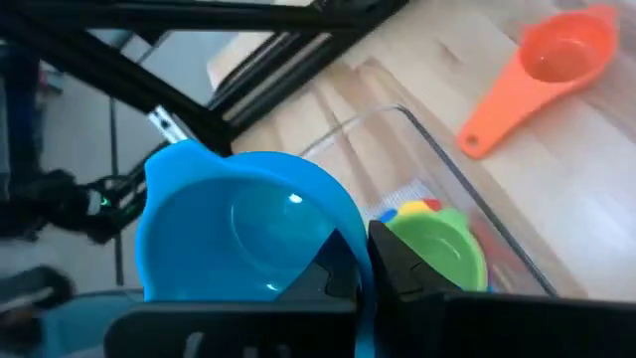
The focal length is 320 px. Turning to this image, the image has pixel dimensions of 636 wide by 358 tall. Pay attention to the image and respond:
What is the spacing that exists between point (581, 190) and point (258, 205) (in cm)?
24.4

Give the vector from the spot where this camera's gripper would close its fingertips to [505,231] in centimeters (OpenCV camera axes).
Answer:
(13.2, 2.1, 14.1)

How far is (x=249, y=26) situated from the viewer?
0.31m

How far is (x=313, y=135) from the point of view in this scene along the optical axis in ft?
1.22

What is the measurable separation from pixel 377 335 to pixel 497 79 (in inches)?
10.12

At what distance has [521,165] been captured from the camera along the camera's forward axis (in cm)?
25.9

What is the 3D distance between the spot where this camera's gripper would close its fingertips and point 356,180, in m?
0.22

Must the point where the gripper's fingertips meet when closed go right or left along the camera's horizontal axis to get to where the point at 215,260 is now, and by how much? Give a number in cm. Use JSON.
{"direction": "left", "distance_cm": 4.8}

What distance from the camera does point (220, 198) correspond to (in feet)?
0.36

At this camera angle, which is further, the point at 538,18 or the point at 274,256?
the point at 538,18

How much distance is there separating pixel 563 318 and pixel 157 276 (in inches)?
3.94

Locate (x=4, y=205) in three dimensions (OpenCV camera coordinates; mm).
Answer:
(-373, 29, 377)

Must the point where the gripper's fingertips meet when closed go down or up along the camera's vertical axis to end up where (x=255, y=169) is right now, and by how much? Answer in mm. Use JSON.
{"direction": "up", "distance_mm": 21}

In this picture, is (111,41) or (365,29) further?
(365,29)

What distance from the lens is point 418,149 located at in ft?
1.00

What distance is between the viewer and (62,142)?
2.75 metres

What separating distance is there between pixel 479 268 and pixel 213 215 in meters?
0.17

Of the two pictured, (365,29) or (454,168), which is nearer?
(454,168)

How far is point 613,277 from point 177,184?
0.27 m

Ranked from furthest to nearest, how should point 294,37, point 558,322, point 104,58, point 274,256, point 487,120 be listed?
point 294,37, point 104,58, point 487,120, point 274,256, point 558,322

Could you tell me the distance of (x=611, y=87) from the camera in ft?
0.80

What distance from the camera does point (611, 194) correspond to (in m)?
0.23

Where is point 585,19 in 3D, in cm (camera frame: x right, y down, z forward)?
(19.4, -11.8, 23.6)

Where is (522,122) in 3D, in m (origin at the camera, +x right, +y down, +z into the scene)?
(0.163, -0.047, 0.261)

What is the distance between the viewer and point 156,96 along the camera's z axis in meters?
0.35

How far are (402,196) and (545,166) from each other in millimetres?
113

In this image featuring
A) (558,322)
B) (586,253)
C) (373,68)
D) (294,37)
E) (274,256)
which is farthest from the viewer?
(294,37)
